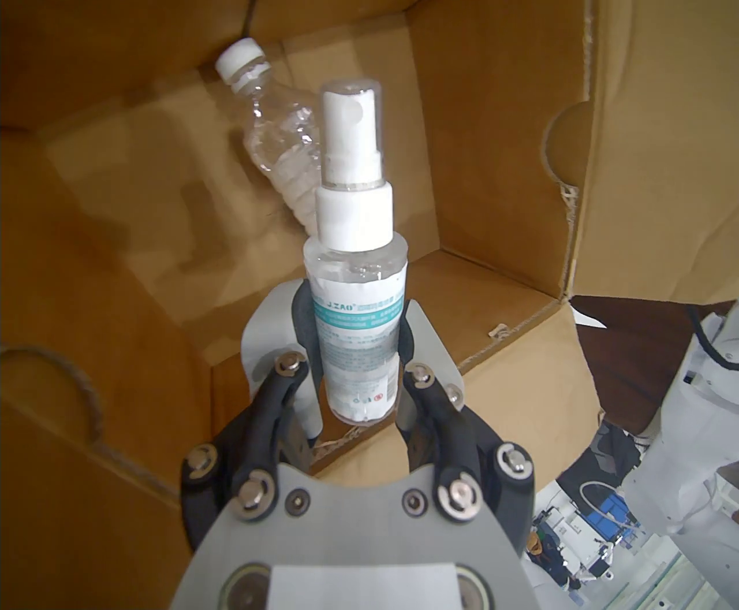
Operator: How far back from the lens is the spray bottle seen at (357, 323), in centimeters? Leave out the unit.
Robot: 11
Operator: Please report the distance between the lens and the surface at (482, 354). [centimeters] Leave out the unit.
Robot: 21
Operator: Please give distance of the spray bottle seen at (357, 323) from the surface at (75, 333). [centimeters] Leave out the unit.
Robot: 14
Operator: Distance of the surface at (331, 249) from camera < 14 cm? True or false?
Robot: True.
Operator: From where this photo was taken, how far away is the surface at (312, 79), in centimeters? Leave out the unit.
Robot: 21
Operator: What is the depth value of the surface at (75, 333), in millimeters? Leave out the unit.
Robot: 126
